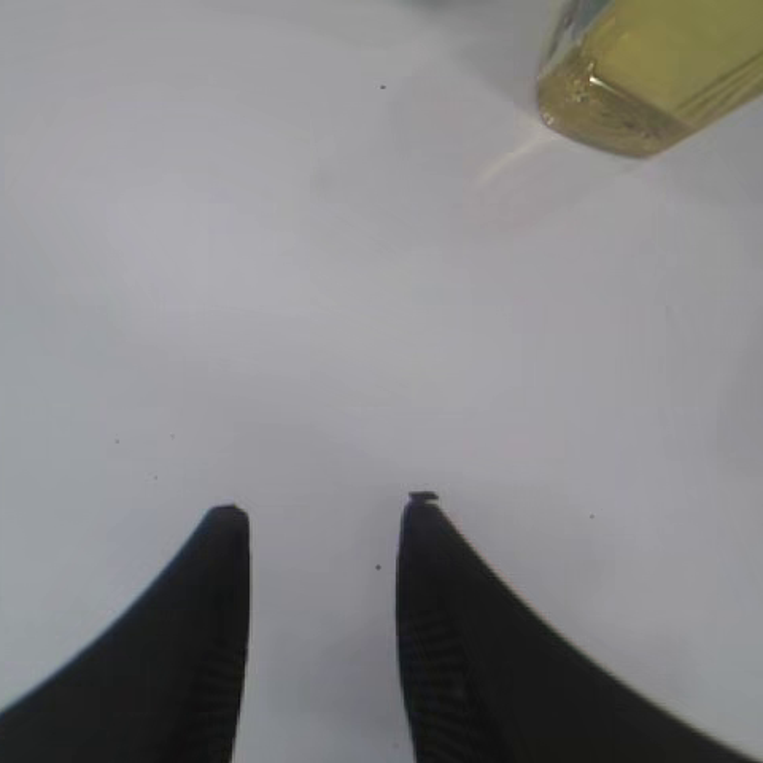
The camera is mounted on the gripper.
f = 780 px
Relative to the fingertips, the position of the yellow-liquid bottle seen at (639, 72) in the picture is higher.
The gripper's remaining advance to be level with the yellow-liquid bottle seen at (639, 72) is 17.3 centimeters.
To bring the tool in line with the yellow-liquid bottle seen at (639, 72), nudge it right.
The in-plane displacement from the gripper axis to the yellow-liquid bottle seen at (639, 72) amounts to 10.4 centimeters right and 6.7 centimeters up.
